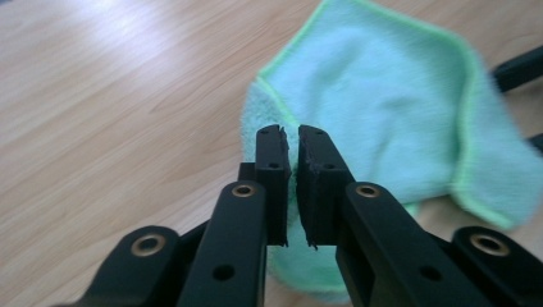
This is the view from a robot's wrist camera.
Question: How far back from the lens is the cloth at (378, 128)? In mm, please. Just the number.
Answer: 183

Question: Quick check: how far is the cloth at (378, 128) from the spot at pixel (272, 50)? In mm, please. Just the number.
Answer: 112

Question: How far back from the spot at pixel (240, 193) is the spot at pixel (516, 54) along the optical axis? In mm, please. Just the number.
Answer: 160

Question: how far apart the spot at pixel (429, 210) and the spot at pixel (240, 193)
In mm, please. Just the number.
Answer: 145

Question: Of the spot at pixel (272, 50) and the spot at pixel (429, 210), which sits deeper in the scene?
Answer: spot at pixel (272, 50)

Question: how far away is the spot at pixel (45, 251) from the camera in this shot
In mm, please. Just the number.
Answer: 158

